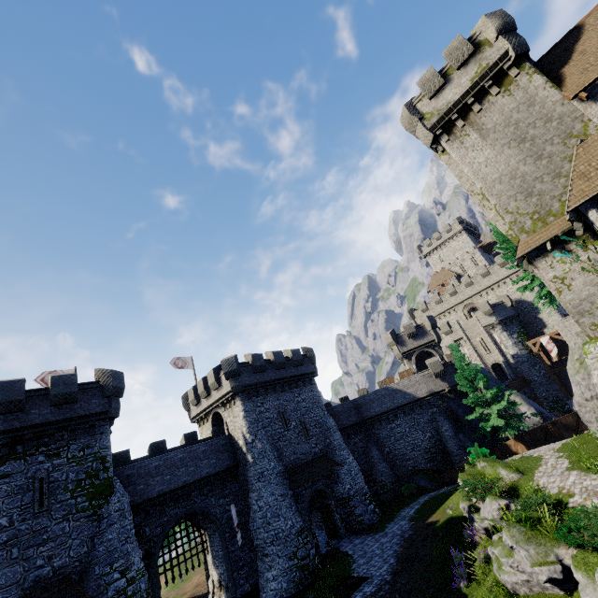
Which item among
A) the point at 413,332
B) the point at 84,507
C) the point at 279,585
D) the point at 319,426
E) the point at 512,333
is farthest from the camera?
the point at 512,333

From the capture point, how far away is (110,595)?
15664 mm

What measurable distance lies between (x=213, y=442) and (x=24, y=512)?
12.5m

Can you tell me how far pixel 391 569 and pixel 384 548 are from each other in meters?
3.39

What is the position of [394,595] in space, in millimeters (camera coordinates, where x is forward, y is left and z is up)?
(15227, -4877, -15108)

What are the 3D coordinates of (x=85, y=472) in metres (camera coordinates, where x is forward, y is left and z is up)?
(18.05, 12.89, -10.46)

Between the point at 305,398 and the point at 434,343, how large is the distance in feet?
63.9

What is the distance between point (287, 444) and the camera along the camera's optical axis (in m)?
27.2

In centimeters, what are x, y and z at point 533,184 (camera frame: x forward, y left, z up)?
(1773, -1388, 679)

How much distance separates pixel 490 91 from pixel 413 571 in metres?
29.5

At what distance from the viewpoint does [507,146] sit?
18.7 metres

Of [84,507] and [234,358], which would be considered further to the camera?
[234,358]

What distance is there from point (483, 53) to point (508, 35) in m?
1.40

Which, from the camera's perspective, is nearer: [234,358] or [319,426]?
[234,358]

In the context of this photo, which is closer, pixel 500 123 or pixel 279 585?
pixel 500 123

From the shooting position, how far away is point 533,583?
1055 centimetres

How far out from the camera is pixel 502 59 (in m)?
18.7

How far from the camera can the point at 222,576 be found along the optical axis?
23031 mm

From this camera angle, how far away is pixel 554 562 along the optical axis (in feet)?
32.6

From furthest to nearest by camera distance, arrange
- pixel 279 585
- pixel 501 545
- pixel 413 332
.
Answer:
pixel 413 332 > pixel 279 585 > pixel 501 545

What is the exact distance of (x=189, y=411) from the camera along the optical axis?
109 feet

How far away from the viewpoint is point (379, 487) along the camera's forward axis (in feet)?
105

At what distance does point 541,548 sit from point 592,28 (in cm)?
2704
